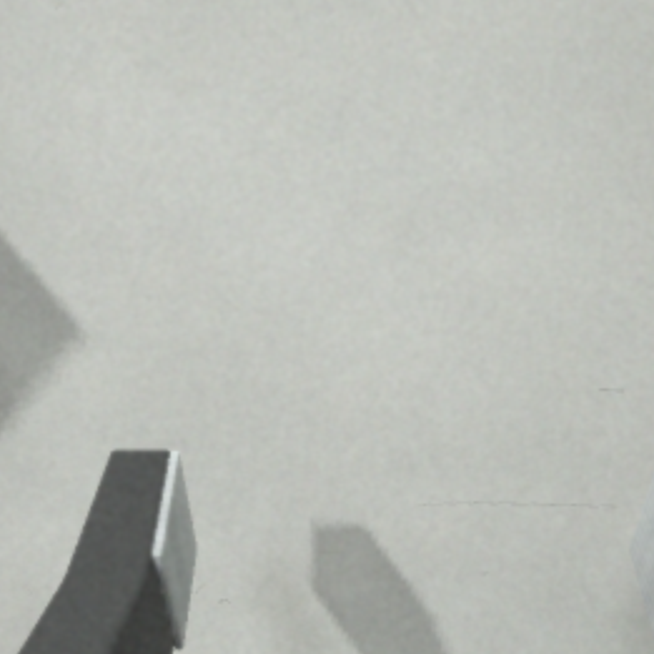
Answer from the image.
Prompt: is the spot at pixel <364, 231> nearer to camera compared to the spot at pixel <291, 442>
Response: Yes

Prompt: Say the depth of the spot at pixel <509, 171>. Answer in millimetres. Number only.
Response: 132

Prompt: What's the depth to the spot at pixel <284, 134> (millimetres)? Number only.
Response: 128

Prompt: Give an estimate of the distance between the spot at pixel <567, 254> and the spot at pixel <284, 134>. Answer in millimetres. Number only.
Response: 47

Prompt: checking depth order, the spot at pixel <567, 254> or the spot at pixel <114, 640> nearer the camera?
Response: spot at pixel <114, 640>

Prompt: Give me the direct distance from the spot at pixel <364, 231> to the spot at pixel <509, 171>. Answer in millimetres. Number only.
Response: 23

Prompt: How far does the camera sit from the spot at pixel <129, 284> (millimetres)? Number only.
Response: 144

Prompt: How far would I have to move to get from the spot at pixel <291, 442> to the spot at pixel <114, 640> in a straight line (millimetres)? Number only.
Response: 66

